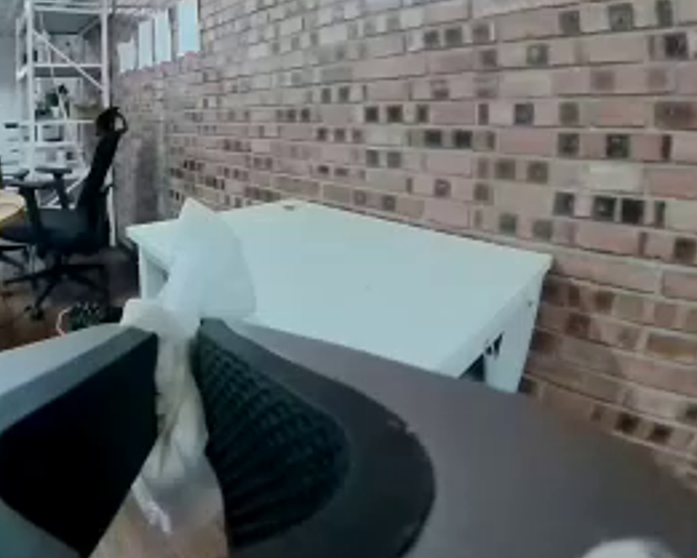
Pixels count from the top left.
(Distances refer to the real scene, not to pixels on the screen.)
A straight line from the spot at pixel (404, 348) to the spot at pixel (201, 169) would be 1.47 m long.
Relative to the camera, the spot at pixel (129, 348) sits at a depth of 0.09 m.
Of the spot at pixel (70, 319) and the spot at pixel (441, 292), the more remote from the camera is the spot at pixel (70, 319).
